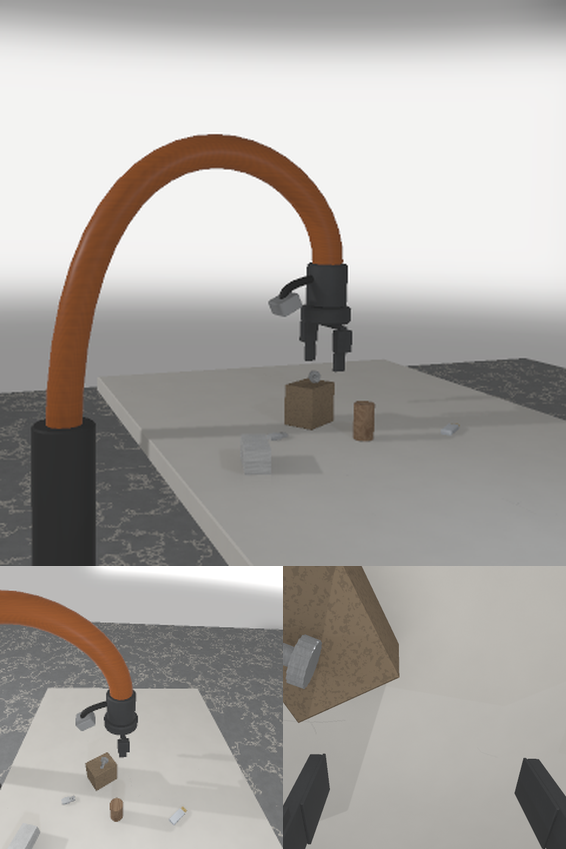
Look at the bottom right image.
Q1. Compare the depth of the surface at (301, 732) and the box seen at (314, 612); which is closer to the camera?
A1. the box seen at (314, 612)

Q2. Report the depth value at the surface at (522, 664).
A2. ~18.8 cm

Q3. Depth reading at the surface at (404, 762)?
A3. ~21.4 cm

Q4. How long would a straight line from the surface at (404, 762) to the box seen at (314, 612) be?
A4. ~14.0 cm

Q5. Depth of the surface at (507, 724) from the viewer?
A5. ~20.7 cm

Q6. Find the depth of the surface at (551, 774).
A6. ~23.1 cm

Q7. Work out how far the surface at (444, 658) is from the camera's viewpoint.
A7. ~18.1 cm

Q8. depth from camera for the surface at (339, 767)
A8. ~21.2 cm

